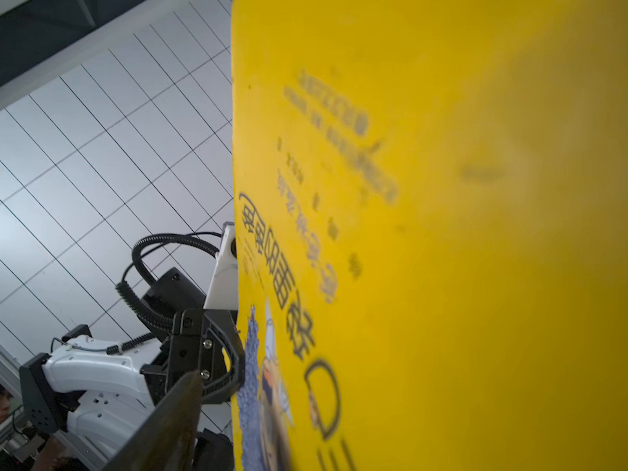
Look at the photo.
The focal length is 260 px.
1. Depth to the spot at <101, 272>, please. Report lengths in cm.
60.2 cm
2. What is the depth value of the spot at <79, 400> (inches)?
13.5 in
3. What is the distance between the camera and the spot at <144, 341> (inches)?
14.2 in
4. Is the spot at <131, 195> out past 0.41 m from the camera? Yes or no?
yes
